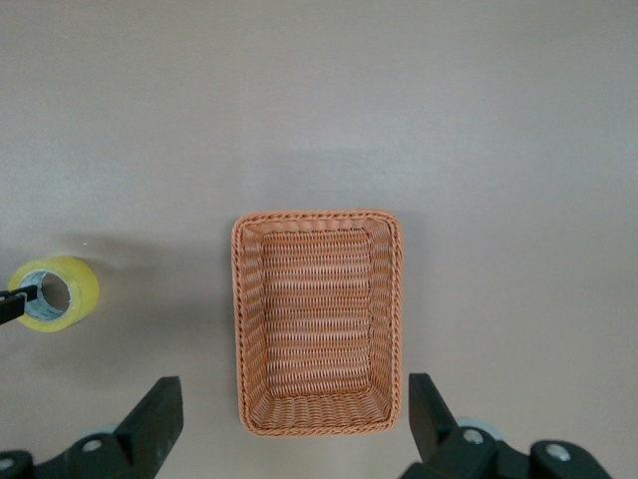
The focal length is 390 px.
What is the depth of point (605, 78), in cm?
59.7
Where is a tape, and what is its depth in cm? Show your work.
Pixel: (45, 318)
Edges: (45, 260), (67, 326)
Apparent span = sqrt((67 - 45)^2 + (326 - 260)^2) = 70 px
Actual span: about 10.4 cm
Distance = focal length * actual span / apparent span = 390 * 10.4 / 70 = 57.9 cm
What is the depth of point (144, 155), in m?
0.598
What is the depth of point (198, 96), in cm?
59.1
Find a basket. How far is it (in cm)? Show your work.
Pixel: (317, 273)
Edges: (316, 210), (321, 433)
Apparent span = sqrt((321 - 316)^2 + (433 - 210)^2) = 223 px
Actual span: about 34.0 cm
Distance = focal length * actual span / apparent span = 390 * 34.0 / 223 = 59.5 cm
